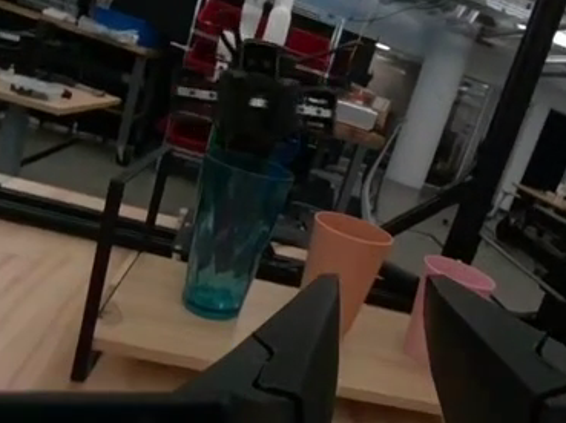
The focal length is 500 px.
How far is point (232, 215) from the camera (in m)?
0.462
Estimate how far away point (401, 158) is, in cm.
521.2
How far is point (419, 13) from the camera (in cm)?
510.9
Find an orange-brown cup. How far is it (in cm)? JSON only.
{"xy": [350, 244], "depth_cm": 48.6}
